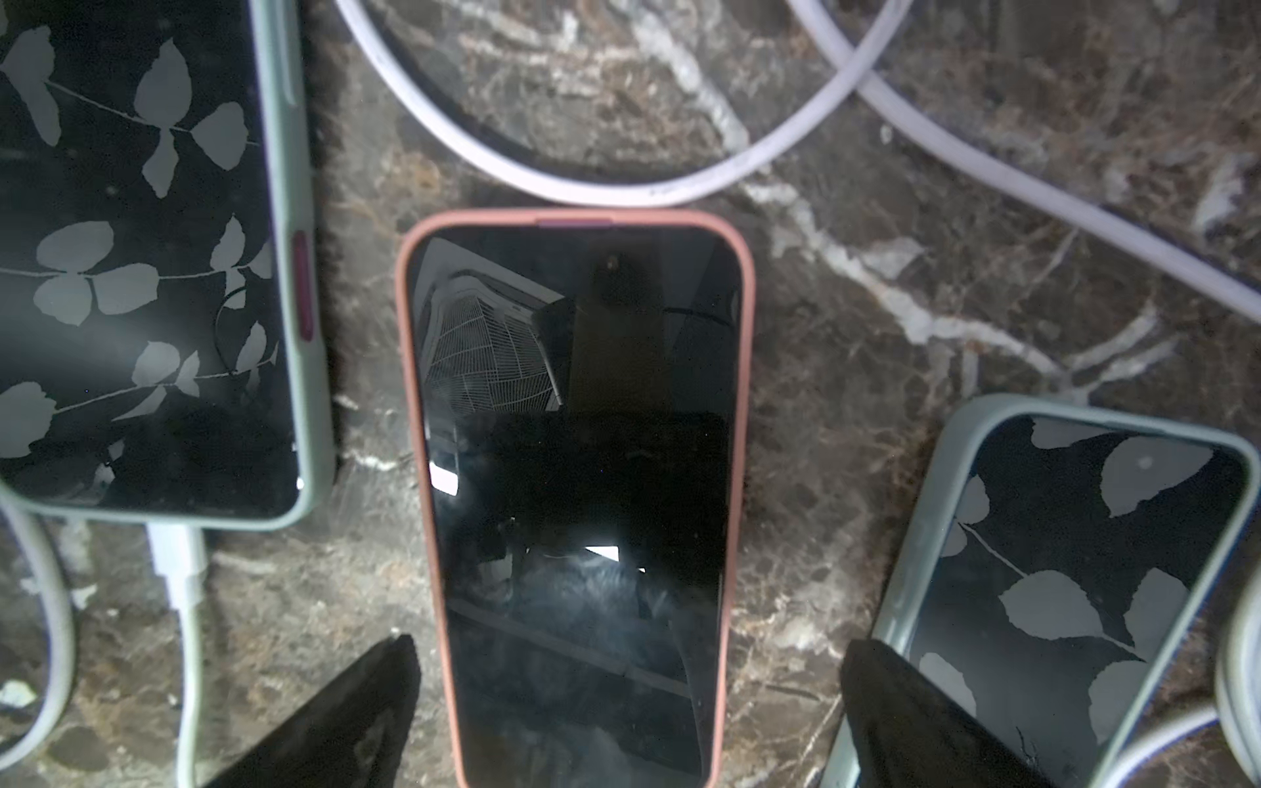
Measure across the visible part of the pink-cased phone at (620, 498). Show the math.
Physical span ~ 7.8 cm
Opposite edges: (420, 498), (741, 498)
Span in pixels = 741 - 420 = 321 px
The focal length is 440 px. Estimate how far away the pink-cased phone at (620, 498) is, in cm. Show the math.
Distance from the camera = focal length * physical span / span in pixels = 440 * 7.8 / 321 = 10.7 cm
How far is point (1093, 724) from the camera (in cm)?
11.9
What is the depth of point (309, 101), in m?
0.092
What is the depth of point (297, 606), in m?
0.123
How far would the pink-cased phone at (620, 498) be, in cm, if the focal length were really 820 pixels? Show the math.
Distance from the camera = focal length * physical span / span in pixels = 820 * 7.8 / 321 = 19.9 cm
